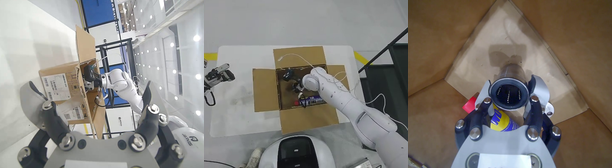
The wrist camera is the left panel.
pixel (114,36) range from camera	3.00 m
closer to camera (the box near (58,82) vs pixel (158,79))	The box near (58,82)
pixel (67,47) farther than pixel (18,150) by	0.32 m
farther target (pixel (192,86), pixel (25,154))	Pixel (192,86)
